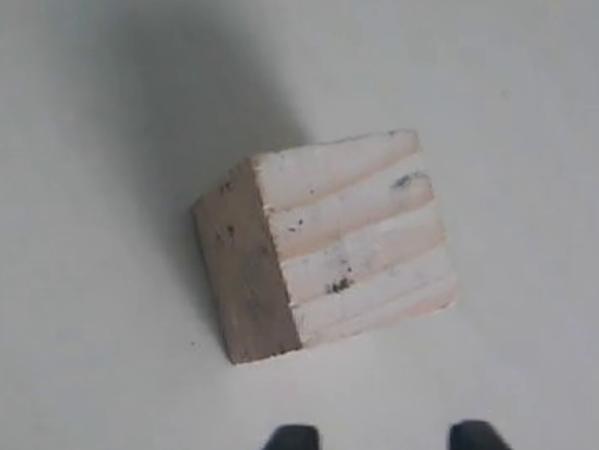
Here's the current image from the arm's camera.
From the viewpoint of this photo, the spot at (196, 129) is 25.3 cm away.
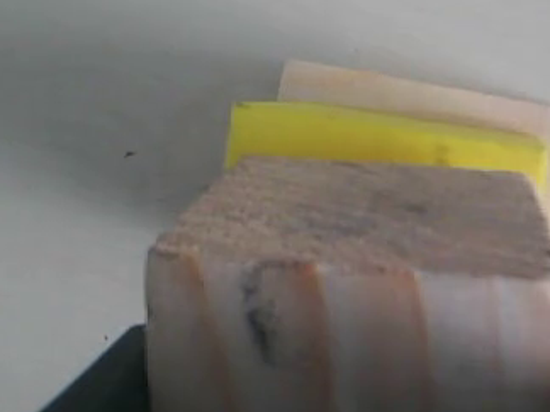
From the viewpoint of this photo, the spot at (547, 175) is 20.3 cm away.
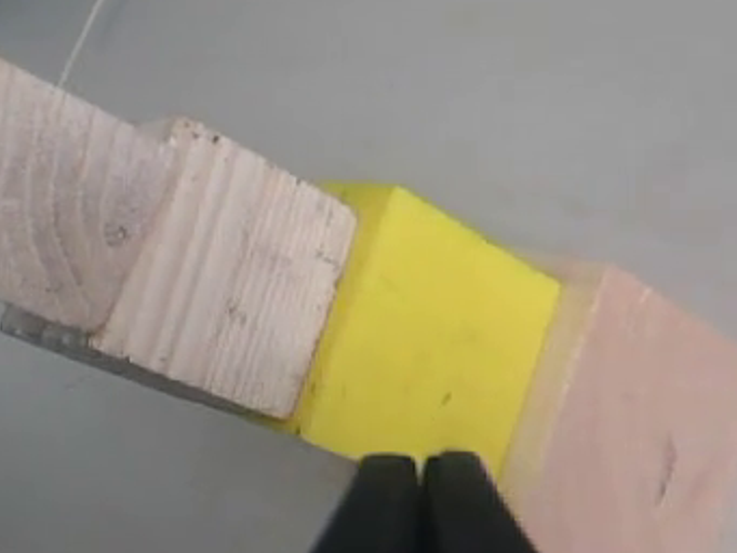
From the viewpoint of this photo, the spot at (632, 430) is 26.9 cm away.
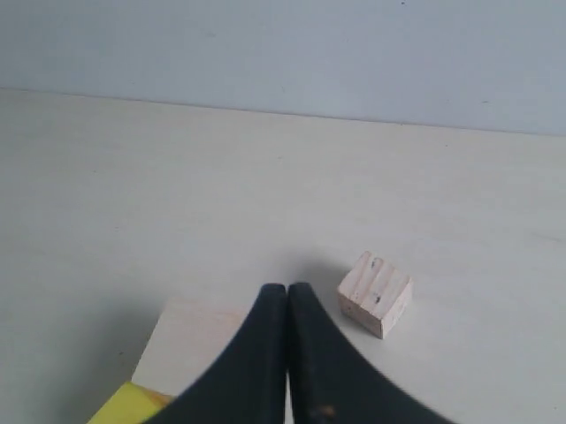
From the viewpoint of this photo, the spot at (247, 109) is 65.1 cm away.
